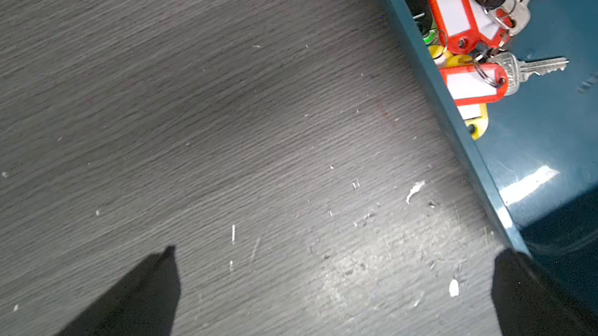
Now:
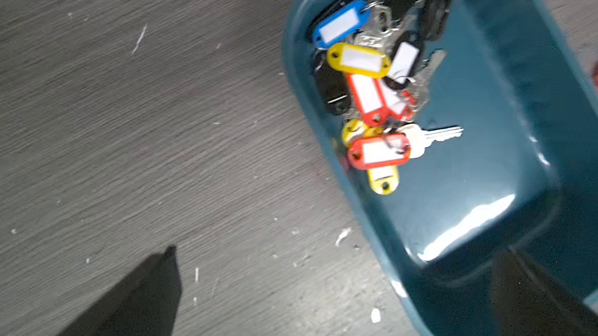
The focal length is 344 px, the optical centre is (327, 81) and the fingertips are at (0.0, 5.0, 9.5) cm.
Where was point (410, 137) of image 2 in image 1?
[506, 68]
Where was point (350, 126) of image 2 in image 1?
[431, 51]
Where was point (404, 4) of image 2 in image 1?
out of view
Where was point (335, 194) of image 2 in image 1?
[407, 139]
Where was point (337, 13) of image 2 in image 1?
out of view
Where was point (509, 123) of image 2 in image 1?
out of view
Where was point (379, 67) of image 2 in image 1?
out of view
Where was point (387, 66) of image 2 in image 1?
out of view
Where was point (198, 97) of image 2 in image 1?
[234, 13]
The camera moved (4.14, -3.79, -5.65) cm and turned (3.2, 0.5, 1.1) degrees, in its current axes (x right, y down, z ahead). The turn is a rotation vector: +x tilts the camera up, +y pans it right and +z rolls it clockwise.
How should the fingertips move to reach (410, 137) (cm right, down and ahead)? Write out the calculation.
In image 1: (506, 68)
Lens distortion: small
Without the rotation = (506, 68) rotated by (-3.2, -0.5, -1.1) degrees = (502, 84)
Disparity in x = 502 - 410 = 92 px
Pixels from centre = 502 - 327 = 175 px
Depth = (focal length * move right - pixels from centre * move ahead) / disparity = (344 * 4.14 - 175 * (-5.65)) / 92 = (1424.16 - (-988.75)) / 92 = 2412.91 / 92 = 26.2 cm
Right of the camera ≈ 6.4 cm
Down from the camera ≈ 4.0 cm
Offset = (right, down, depth) - fingertips = (6.4, 4.0, 26.2) - (0.0, 5.0, 9.5) = (6.4, -1.0, 16.7) cm
Is that point where the fingertips would close? no
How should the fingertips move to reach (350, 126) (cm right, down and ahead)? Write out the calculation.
In image 1: (431, 51)
Lens distortion: small
Without the rotation = (431, 51) rotated by (-3.2, -0.5, -1.1) degrees = (427, 68)
Disparity in x = 427 - 350 = 77 px
Pixels from centre = 427 - 327 = 100 px
Depth = (focal length * move right - pixels from centre * move ahead) / disparity = (344 * 4.14 - 100 * (-5.65)) / 77 = (1424.16 - (-565)) / 77 = 1989.16 / 77 = 25.8 cm
Right of the camera ≈ 1.7 cm
Down from the camera ≈ 3.1 cm
Offset = (right, down, depth) - fingertips = (1.7, 3.1, 25.8) - (0.0, 5.0, 9.5) = (1.7, -1.9, 16.3) cm
Is that point where the fingertips would close? no
